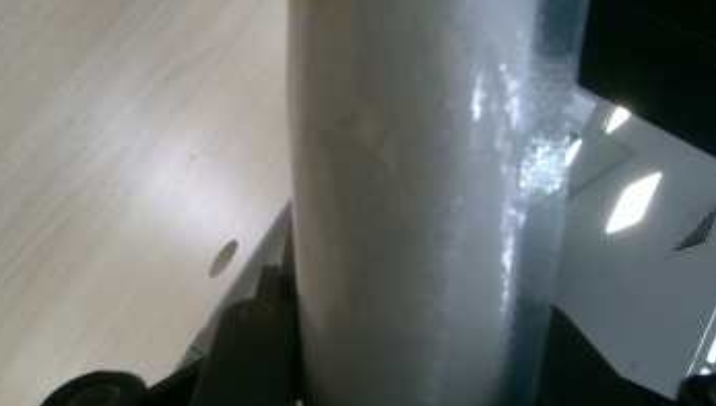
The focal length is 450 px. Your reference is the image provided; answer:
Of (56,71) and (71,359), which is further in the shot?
(71,359)

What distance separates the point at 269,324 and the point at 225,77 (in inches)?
11.95

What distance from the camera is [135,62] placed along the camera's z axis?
242 millimetres

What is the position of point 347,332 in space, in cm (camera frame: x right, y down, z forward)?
(-0.2, 1.8, 6.3)

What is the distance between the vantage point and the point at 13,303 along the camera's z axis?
248mm

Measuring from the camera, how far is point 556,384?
6.4cm

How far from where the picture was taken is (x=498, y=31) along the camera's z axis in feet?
0.180

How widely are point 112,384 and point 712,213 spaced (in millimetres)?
3015

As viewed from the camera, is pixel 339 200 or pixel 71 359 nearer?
pixel 339 200

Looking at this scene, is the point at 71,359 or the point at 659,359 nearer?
the point at 71,359

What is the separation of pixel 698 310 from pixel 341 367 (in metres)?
2.654

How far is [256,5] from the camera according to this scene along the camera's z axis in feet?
1.077

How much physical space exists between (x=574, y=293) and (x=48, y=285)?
2.732m

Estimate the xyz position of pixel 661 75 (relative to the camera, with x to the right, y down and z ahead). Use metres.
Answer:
(0.765, -0.324, 1.194)

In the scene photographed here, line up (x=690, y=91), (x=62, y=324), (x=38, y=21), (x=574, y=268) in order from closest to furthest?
(x=38, y=21)
(x=62, y=324)
(x=690, y=91)
(x=574, y=268)

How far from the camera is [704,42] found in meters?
1.165

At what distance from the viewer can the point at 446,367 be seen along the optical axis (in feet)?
0.200

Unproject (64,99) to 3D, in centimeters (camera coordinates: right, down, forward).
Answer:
(-14.4, -5.1, 21.0)

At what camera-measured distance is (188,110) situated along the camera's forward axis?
0.316 m

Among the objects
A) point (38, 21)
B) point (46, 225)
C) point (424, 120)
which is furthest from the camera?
point (46, 225)

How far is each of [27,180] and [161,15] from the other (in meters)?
0.113

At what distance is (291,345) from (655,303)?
269.3cm

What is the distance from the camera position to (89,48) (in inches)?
8.19
